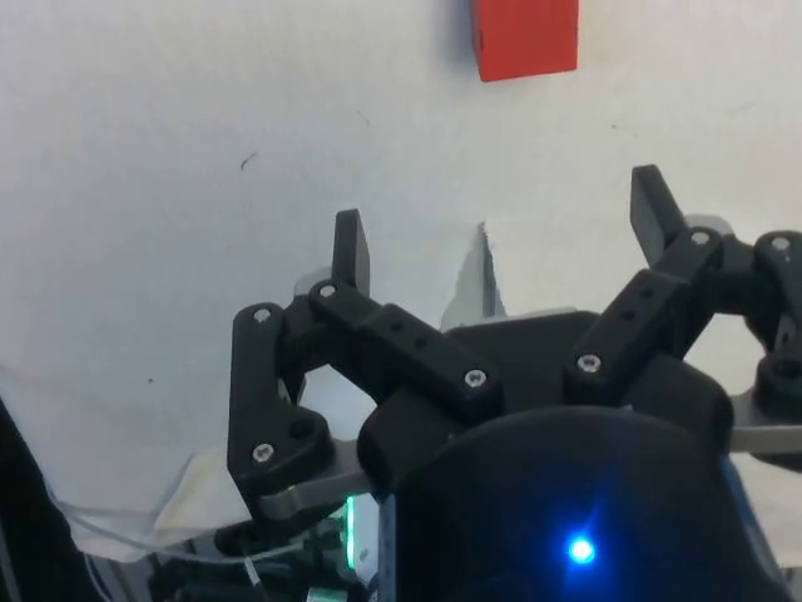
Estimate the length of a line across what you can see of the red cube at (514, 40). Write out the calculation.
Real size ≈ 5.0 cm
Opposite edges: (474, 40), (577, 40)
Apparent size = 577 − 474 = 103 px
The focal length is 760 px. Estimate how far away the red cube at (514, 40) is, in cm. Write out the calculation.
Distance from the camera = focal length × real size / apparent size = 760 × 5.0 / 103 = 36.9 cm
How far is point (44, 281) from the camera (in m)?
0.53
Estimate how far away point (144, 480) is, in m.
0.67
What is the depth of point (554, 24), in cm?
37.2
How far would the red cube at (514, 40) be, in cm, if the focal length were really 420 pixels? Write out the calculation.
Distance from the camera = focal length × real size / apparent size = 420 × 5.0 / 103 = 20.4 cm
